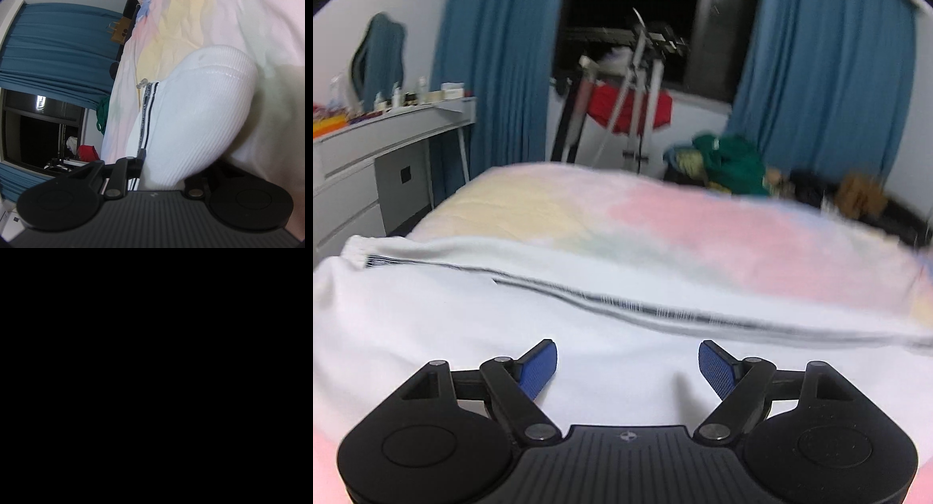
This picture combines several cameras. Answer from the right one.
Prompt: camera to pixel 487,163 distance pls
Tell me briefly.
Response: The depth is 1.84 m.

Prompt: What distance separates pixel 712,203 from pixel 701,57? Tell me briefly.
Response: Around 1.62 m, point to point.

Prompt: distance from camera to pixel 728,145? Tell me briefly.
Response: I'd estimate 1.46 m.

Prompt: i need the depth for pixel 719,105
Tell me briefly.
Response: Pixel 719,105 sits about 1.67 m away.

Prompt: depth from camera for pixel 701,57
Tell me briefly.
Response: Estimated at 1.64 m.

